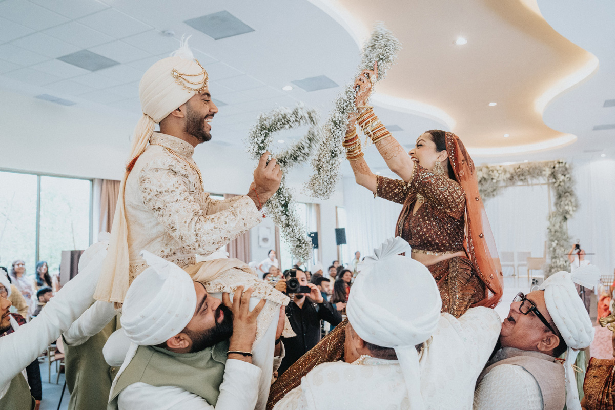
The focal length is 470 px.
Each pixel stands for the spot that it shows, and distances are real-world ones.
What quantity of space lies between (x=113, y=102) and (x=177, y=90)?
6.60 m

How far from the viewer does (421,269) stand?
1.35 m

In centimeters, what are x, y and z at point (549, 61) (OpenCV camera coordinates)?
(343, -204, 675)

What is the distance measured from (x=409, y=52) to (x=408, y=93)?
1951mm

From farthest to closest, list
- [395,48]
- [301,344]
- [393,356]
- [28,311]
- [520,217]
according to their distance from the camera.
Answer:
1. [520,217]
2. [28,311]
3. [301,344]
4. [395,48]
5. [393,356]

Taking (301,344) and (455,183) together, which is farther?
(301,344)

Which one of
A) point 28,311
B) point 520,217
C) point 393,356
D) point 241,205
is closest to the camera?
point 393,356

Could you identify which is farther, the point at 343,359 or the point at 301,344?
the point at 301,344

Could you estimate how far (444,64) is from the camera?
264 inches

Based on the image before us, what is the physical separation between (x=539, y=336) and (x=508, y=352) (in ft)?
0.44

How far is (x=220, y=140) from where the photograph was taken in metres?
10.3

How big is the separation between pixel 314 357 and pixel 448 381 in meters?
0.60

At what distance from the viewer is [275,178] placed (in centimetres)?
176

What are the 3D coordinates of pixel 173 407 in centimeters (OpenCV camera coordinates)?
(-37, 56, 130)

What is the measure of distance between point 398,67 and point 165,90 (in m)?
5.61

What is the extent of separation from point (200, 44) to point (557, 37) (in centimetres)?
437

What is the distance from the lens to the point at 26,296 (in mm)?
7039

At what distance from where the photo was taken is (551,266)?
36.3 feet

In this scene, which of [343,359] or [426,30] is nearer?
[343,359]

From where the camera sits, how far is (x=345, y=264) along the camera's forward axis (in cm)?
1734

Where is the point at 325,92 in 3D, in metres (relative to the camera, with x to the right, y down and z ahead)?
(0.28, -1.73, 7.29)

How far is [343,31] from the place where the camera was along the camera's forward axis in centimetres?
509

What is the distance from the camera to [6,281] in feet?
8.21
